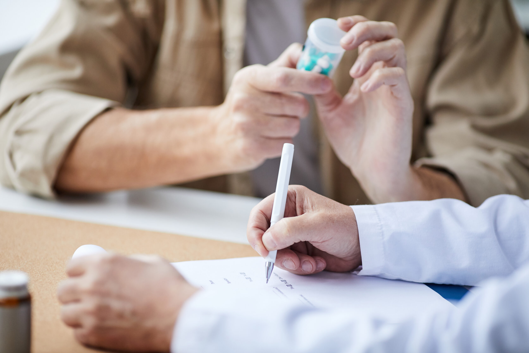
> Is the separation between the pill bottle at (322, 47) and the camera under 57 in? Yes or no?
yes
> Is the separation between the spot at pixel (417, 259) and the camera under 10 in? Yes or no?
no
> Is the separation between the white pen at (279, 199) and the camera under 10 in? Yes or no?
no
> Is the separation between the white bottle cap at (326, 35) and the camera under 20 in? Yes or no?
no
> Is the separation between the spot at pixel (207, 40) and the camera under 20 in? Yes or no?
no
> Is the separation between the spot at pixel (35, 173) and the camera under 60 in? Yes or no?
yes
